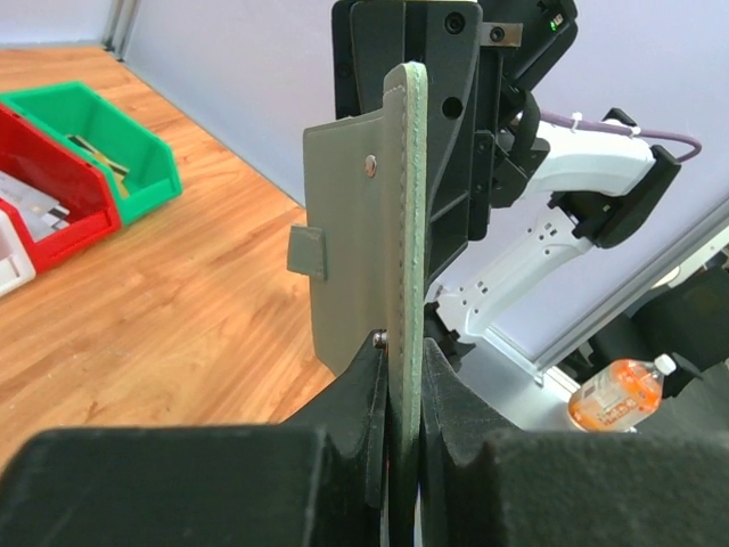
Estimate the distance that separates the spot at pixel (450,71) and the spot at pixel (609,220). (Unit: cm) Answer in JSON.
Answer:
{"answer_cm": 39}
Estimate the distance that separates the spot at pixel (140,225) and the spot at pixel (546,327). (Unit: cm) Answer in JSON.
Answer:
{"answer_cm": 70}
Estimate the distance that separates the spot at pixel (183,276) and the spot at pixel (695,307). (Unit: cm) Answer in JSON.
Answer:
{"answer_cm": 266}
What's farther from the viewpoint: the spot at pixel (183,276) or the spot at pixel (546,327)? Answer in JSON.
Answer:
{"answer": "spot at pixel (546,327)"}
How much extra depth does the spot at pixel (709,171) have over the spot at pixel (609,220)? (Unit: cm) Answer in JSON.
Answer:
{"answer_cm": 21}
